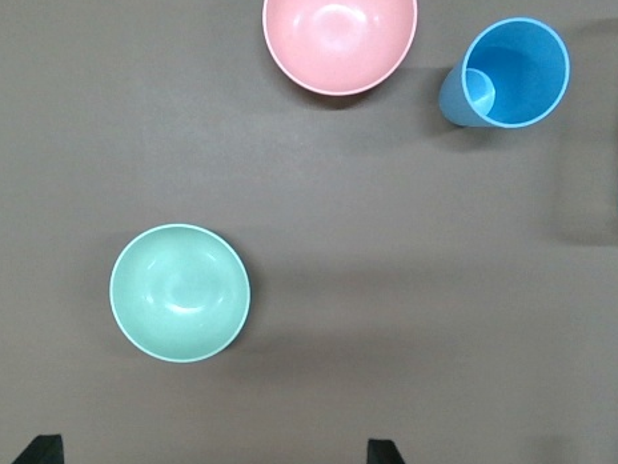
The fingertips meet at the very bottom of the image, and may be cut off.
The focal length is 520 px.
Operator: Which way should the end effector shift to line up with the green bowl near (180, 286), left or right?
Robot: Left for the green bowl.
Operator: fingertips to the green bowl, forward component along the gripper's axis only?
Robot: 380 mm or so.
